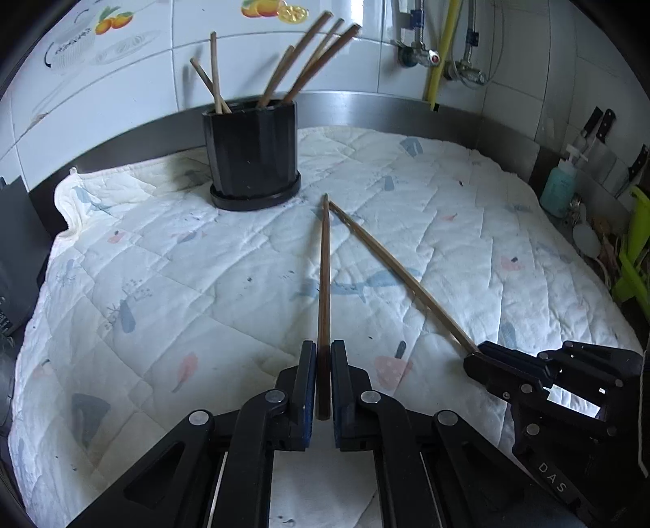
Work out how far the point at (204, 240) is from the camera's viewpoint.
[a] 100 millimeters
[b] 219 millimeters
[b]
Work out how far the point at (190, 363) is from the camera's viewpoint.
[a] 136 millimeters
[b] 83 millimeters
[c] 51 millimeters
[a]
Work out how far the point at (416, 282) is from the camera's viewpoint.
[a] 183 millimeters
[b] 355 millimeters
[a]
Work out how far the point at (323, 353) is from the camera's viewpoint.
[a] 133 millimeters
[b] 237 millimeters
[a]
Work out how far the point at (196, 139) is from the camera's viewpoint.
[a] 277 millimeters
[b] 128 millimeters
[a]
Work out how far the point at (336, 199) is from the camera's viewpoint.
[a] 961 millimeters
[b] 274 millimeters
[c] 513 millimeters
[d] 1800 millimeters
[b]
